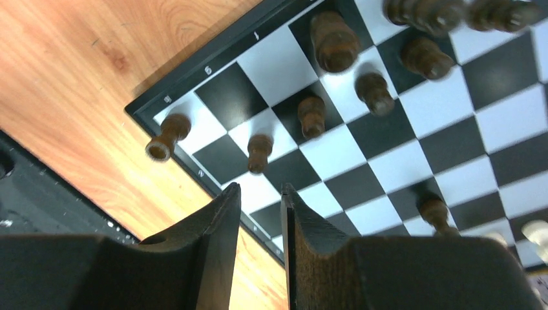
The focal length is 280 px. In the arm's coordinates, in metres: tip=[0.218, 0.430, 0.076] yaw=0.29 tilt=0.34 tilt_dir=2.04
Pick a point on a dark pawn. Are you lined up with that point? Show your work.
Dark pawn: pixel (176, 124)
Spot straight below the gripper: (265, 156)
Offset right in the picture ≈ -0.052 m
Offset up in the picture ≈ 0.025 m
Picture right, in the arm's axes = (cos(yaw), sin(yaw)) = (cos(0.29), sin(0.29)) = (0.958, 0.286)
Picture up, in the arm's axes = (-sin(yaw), cos(yaw)) = (-0.286, 0.958)
Move = offset right * picture right + offset up * picture up = -0.052 * (0.958, 0.286) + 0.025 * (-0.286, 0.958) = (-0.057, 0.009) m
Goal = tip + move = (0.218, 0.430) + (-0.057, 0.009) = (0.161, 0.439) m
Distance to move = sqrt((-0.057)^2 + 0.009^2) = 0.058 m
Lined up (within 0.02 m)? 0.058 >= 0.02, so no
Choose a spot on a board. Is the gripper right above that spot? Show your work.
Board: pixel (457, 145)
Spot straight below the gripper: (265, 156)
Offset right in the picture ≈ 0.116 m
Offset up in the picture ≈ 0.013 m
Picture right, in the arm's axes = (cos(yaw), sin(yaw)) = (cos(0.29), sin(0.29)) = (0.958, 0.286)
Picture up, in the arm's axes = (-sin(yaw), cos(yaw)) = (-0.286, 0.958)
Move = offset right * picture right + offset up * picture up = 0.116 * (0.958, 0.286) + 0.013 * (-0.286, 0.958) = (0.107, 0.046) m
Goal = tip + move = (0.218, 0.430) + (0.107, 0.046) = (0.325, 0.476) m
Distance to move = sqrt(0.107^2 + 0.046^2) = 0.116 m
Lined up (within 0.02 m)? 0.116 >= 0.02, so no
